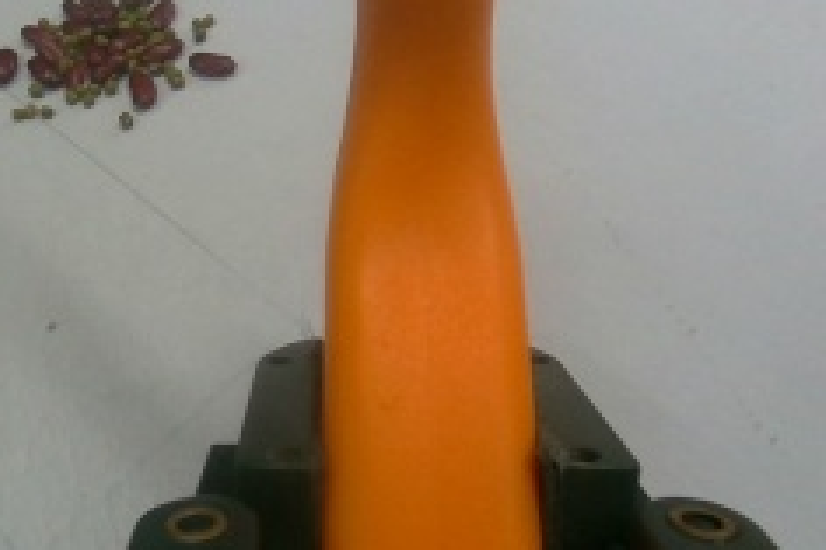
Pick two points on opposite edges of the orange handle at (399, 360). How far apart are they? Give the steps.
True span: about 2.2 cm
Endpoints: (327, 360), (530, 360)
Apparent span = 530 - 327 = 203 px
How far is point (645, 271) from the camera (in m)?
0.22
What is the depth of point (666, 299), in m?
0.21
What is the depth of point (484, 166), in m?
0.09
